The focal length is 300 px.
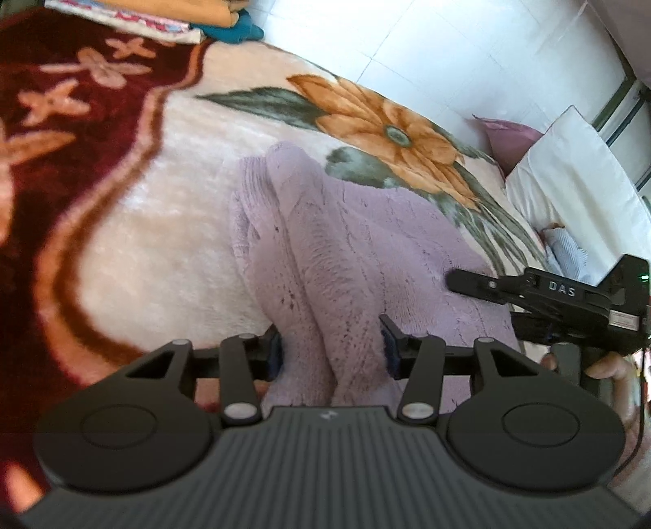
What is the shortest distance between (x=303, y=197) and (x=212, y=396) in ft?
0.38

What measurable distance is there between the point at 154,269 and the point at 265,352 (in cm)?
10.1

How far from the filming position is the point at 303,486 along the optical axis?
0.130 ft

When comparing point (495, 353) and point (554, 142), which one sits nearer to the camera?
point (495, 353)

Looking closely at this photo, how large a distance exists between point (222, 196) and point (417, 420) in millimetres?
216

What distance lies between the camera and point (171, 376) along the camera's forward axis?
7.0 cm

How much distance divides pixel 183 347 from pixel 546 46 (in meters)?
1.28

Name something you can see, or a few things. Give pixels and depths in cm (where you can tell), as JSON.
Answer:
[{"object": "lilac knitted garment", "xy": [349, 252]}, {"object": "floral blanket", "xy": [162, 212], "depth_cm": 18.7}]

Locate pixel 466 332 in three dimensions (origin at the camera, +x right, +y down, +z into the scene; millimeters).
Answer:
(95, 56, 189)

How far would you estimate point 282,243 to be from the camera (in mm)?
156

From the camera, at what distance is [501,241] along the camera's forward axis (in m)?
0.48

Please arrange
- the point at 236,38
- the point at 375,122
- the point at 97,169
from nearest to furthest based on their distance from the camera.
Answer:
the point at 97,169
the point at 236,38
the point at 375,122

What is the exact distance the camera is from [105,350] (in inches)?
4.49

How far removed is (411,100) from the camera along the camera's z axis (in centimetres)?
88.1

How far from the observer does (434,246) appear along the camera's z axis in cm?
23.1

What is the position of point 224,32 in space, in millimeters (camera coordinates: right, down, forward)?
(-208, -429, 453)

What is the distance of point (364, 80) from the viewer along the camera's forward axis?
0.81m

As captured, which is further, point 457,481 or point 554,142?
point 554,142
